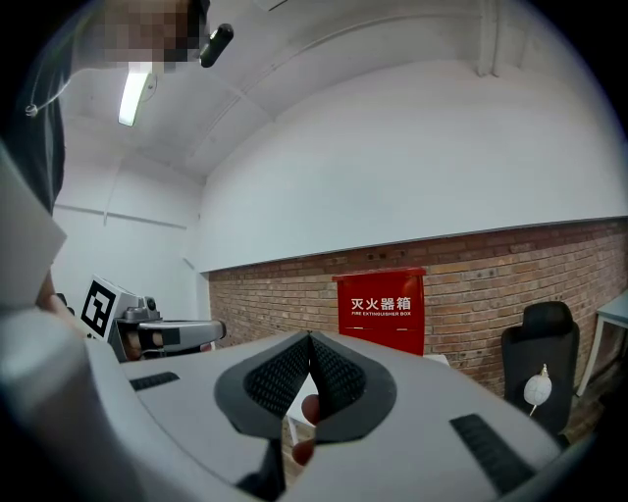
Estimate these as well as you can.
Input: How far is the surface at x=235, y=179 away from the surface at x=326, y=122? No need to be exact.
Output: approx. 1.3 m
Input: The surface at x=220, y=304 is how far from the surface at x=249, y=156? No need to be exact.
Output: approx. 2.0 m
Input: is the surface at x=258, y=360 further away than 0.03 m from cam
Output: yes
